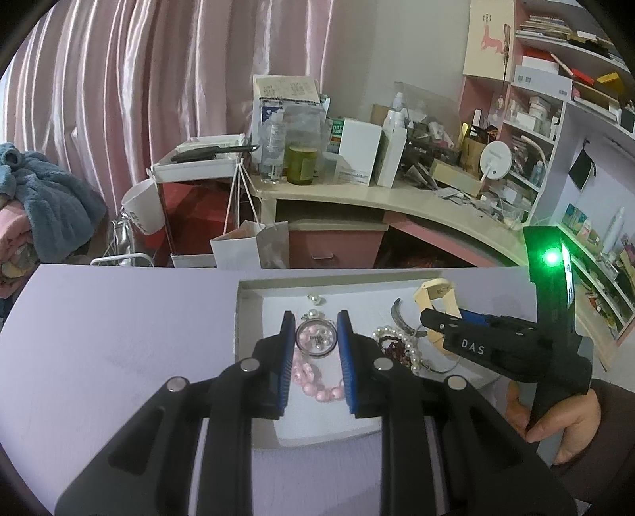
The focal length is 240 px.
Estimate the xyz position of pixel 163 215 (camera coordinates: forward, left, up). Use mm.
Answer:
(483, 359, 102)

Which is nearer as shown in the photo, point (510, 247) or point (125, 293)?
point (125, 293)

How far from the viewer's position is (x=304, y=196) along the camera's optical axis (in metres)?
0.59

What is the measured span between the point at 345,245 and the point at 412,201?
0.809 feet

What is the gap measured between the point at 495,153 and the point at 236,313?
104.3cm

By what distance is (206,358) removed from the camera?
216mm

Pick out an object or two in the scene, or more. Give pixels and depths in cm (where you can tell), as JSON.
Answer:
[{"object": "pink bead bracelet", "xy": [314, 382]}, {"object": "silver ring", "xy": [316, 339]}, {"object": "pearl bracelet", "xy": [397, 345]}, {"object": "grey tray", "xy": [248, 286], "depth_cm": 28.2}]

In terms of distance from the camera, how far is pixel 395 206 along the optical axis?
2.069ft

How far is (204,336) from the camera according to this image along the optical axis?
23.7 centimetres

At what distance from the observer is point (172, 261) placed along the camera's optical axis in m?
0.59

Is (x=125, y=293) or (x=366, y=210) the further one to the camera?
(x=366, y=210)

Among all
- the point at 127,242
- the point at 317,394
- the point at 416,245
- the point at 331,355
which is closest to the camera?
the point at 317,394

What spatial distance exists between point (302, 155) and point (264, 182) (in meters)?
0.12

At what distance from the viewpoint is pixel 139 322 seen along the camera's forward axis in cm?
22.8

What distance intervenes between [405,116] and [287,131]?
19.31 inches

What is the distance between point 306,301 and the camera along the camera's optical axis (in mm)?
299

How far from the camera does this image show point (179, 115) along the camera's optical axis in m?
0.67

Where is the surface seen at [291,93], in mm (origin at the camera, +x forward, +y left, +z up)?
(595, 75, 488)
